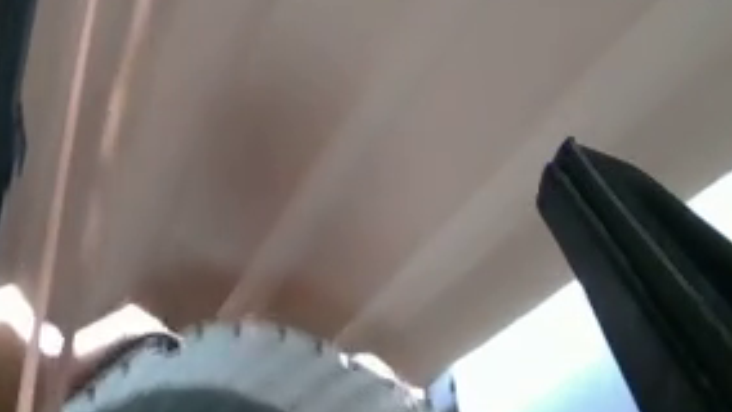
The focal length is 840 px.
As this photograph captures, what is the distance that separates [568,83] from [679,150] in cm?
13.5

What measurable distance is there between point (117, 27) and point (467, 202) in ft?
1.440

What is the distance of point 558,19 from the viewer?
2.604 feet

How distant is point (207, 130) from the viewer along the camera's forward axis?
0.908m

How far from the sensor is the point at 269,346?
0.780 meters

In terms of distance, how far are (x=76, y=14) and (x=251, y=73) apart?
196 millimetres

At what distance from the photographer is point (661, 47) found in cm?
80.9

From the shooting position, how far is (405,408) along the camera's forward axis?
2.703 feet

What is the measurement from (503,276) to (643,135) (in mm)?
268

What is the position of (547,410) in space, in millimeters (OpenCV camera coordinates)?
(216, 252, 1100)

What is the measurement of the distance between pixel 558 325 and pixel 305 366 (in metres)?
0.394

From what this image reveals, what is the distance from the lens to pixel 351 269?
109.8 centimetres

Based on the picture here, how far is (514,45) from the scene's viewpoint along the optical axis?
81.8 centimetres

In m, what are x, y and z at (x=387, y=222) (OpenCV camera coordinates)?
(0.022, 0.020, 1.023)

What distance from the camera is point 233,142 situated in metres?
0.925

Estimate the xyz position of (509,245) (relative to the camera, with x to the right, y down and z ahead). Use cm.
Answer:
(16.3, 4.7, 105.4)

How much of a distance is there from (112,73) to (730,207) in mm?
630

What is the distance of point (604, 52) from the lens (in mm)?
817
